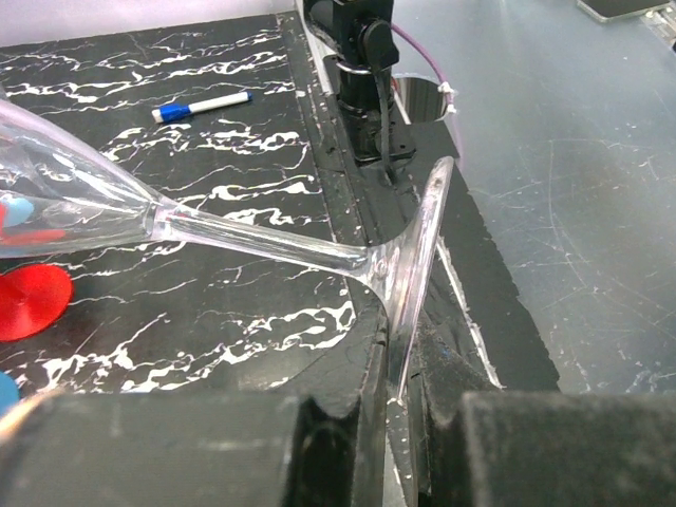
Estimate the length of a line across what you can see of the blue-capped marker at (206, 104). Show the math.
Real size ~ 11.2 cm
Opposite edges: (152, 116), (251, 96)
Size in the image = sqrt((251 - 152)**2 + (116 - 96)**2) = 101 px
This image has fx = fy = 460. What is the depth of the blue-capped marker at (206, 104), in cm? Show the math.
Distance from the camera = focal length * real size / size in the image = 460 * 11.2 / 101 = 51.0 cm
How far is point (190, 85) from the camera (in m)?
0.564
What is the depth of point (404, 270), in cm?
12.2
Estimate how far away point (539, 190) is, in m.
0.488
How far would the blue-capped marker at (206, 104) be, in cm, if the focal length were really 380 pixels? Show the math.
Distance from the camera = focal length * real size / size in the image = 380 * 11.2 / 101 = 42.1 cm
